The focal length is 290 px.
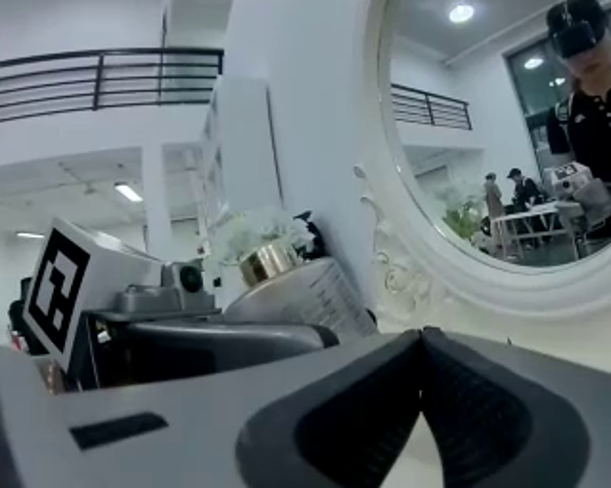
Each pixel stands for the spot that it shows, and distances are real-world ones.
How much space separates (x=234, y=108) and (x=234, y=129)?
0.111 m

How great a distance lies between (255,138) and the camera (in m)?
1.401

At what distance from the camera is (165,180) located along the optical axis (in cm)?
326.5

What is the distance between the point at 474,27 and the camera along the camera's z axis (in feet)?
0.931

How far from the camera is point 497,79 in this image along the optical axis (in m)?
0.280

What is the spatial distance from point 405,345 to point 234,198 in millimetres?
1330

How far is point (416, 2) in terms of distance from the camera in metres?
0.356

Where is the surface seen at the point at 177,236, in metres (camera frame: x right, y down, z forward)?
(-1.675, -0.064, 4.006)

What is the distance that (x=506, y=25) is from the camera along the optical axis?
0.239 meters

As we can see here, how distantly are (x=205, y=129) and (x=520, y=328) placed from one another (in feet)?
6.555

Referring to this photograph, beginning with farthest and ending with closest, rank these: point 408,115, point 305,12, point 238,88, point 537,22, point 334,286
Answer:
point 238,88 → point 305,12 → point 408,115 → point 537,22 → point 334,286

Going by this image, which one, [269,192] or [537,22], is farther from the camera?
[269,192]

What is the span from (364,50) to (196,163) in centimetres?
389.3

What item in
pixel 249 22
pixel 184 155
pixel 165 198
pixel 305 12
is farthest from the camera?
pixel 184 155

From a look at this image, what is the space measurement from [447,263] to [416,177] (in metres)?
0.164

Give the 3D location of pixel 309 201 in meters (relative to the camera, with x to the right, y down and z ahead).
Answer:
(0.011, -0.154, 1.105)

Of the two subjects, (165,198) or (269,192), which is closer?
(269,192)

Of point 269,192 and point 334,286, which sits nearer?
point 334,286

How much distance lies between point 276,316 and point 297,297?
0.013 metres

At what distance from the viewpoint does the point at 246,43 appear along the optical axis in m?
1.996

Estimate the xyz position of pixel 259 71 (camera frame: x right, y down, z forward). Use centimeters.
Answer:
(-33.4, -98.7, 161.6)

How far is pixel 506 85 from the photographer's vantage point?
27.0cm

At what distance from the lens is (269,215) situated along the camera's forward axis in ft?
1.368
